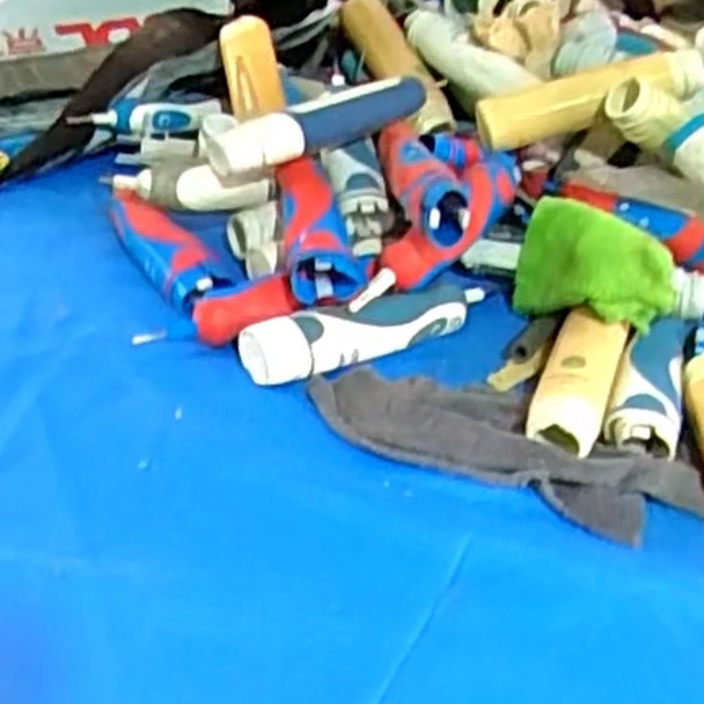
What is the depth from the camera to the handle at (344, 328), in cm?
54.5
